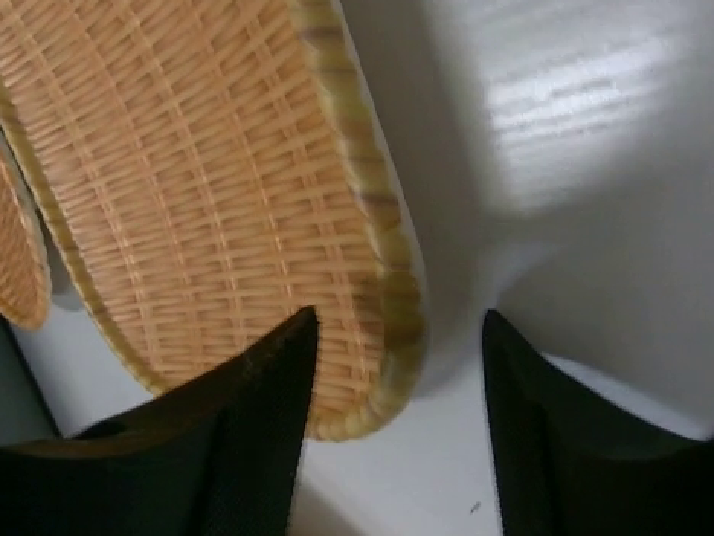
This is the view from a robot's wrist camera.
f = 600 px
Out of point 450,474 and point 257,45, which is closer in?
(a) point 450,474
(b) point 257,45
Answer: (b)
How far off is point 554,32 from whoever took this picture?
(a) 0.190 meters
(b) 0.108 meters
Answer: (b)
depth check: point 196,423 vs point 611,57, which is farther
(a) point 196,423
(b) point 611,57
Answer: (b)
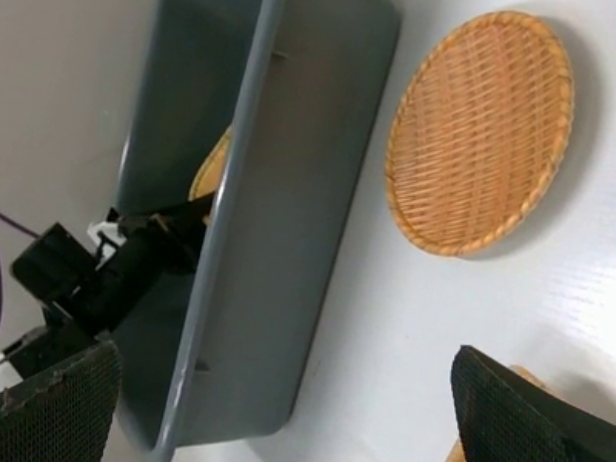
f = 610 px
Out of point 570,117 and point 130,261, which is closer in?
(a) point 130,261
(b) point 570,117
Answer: (b)
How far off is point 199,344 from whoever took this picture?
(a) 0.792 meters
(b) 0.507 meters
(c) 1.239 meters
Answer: (b)
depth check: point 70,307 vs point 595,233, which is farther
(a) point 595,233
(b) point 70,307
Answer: (b)
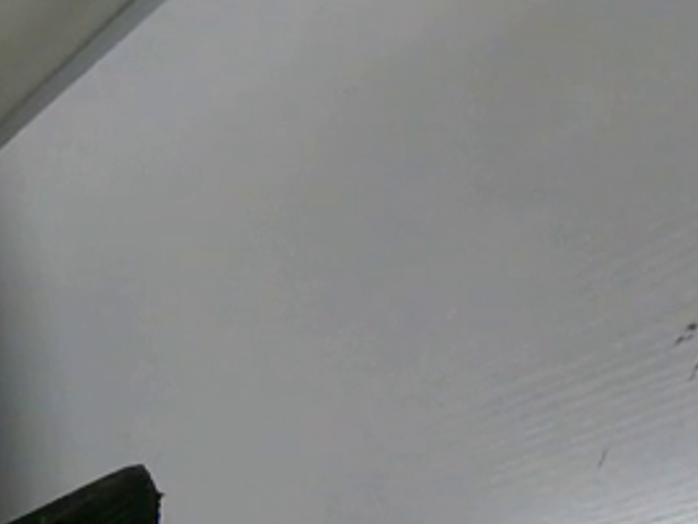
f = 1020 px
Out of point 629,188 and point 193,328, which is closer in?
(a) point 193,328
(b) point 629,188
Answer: (b)
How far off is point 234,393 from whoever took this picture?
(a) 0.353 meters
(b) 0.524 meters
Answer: (b)
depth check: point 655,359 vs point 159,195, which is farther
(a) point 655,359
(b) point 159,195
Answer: (b)
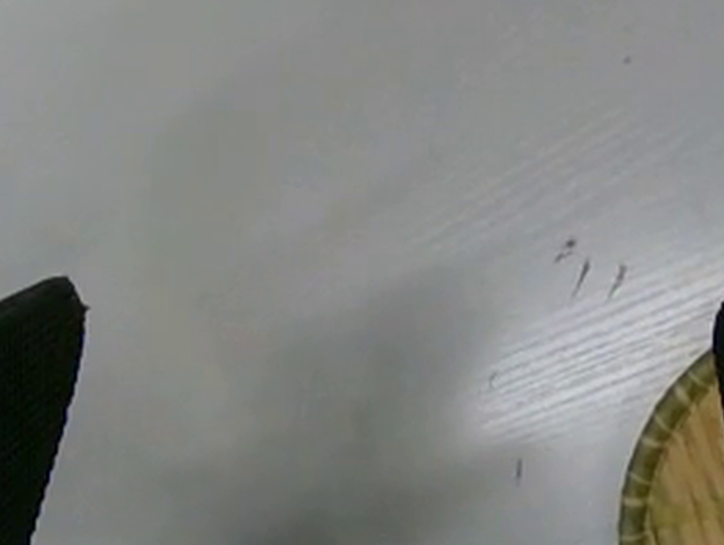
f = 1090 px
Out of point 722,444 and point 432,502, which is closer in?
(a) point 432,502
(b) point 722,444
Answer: (b)
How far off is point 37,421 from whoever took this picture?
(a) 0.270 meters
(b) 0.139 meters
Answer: (b)
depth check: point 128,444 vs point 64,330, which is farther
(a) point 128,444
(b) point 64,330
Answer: (a)
